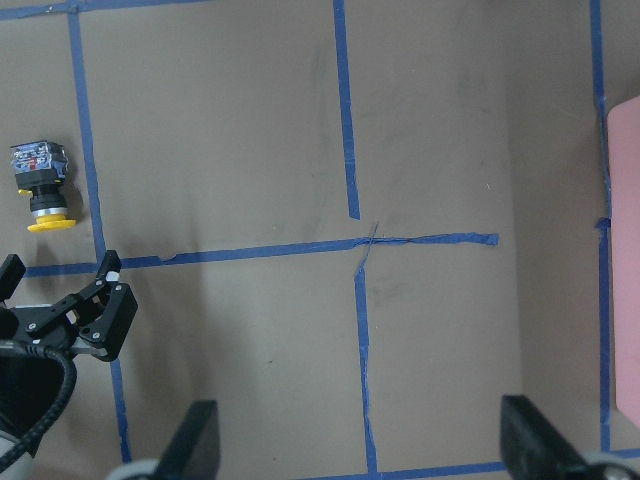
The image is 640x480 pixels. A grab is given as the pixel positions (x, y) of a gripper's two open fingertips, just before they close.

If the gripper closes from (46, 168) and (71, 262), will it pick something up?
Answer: No

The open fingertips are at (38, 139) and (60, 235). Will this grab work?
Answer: Yes

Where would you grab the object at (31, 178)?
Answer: [[15, 194], [81, 181]]

